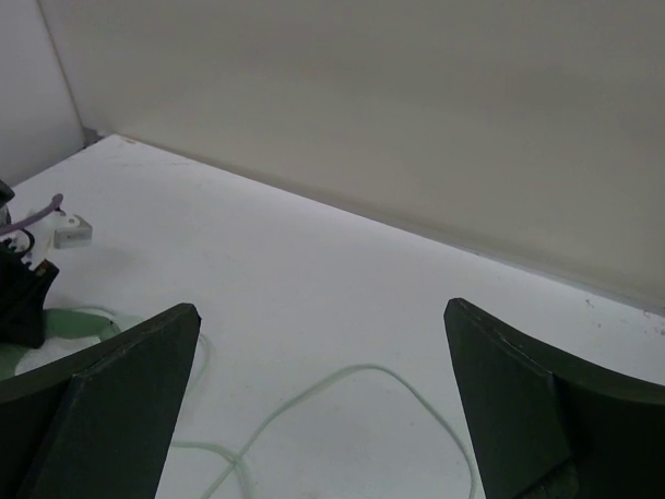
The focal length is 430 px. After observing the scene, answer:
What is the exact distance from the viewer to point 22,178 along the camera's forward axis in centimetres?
91.1

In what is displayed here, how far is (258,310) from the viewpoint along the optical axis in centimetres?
59.7

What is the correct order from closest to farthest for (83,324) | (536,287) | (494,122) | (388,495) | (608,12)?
(388,495) < (608,12) < (83,324) < (494,122) < (536,287)

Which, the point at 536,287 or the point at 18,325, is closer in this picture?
the point at 18,325

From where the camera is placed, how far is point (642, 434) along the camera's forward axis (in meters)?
0.054

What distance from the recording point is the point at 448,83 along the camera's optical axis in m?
0.589

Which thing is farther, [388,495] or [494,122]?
[494,122]

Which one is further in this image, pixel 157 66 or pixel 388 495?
pixel 157 66

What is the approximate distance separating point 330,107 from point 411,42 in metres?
0.165

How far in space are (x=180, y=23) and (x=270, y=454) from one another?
2.216 ft

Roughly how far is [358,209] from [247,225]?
0.662 feet

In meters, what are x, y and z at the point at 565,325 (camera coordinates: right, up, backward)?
(0.326, -0.107, -0.596)

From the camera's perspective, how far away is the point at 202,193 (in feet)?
2.614

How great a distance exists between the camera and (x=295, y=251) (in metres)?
0.690

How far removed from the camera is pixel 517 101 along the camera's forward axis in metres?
0.564

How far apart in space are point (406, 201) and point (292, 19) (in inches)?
13.04

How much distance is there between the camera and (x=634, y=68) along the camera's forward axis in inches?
19.21

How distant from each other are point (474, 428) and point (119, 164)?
0.903 m

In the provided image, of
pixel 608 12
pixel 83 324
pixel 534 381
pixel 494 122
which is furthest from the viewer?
pixel 494 122

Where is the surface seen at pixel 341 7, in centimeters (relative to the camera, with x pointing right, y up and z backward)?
(1.2, 33.2, -59.1)

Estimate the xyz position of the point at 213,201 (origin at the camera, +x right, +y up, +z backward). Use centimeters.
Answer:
(-21.4, 8.7, -78.1)

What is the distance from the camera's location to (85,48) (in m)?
0.846

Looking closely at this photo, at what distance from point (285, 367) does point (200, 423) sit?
0.115 m
